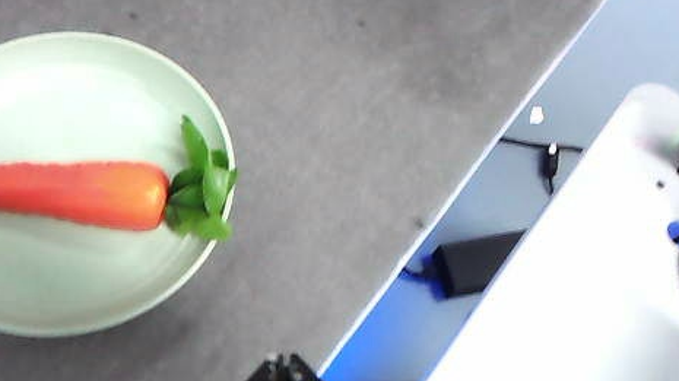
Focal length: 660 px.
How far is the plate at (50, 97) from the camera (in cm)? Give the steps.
True size ~ 19.4 cm
Opposite edges: (19, 334), (91, 34)
Size in pixels = sqrt((91 - 19)**2 + (334 - 34)**2) = 309 px
Distance = focal length * true size / size in pixels = 660 * 19.4 / 309 = 41.4 cm
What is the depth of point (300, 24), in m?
0.483
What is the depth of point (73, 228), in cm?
40.5
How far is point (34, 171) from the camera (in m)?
0.390
